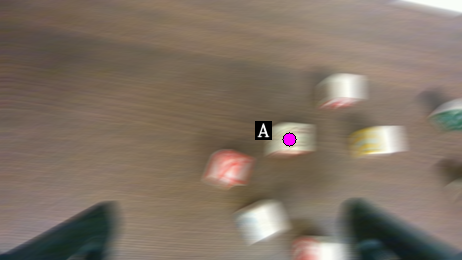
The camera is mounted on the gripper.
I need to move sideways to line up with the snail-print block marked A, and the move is 6.5 centimetres to the right.
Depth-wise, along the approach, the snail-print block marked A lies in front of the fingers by 15.6 centimetres.
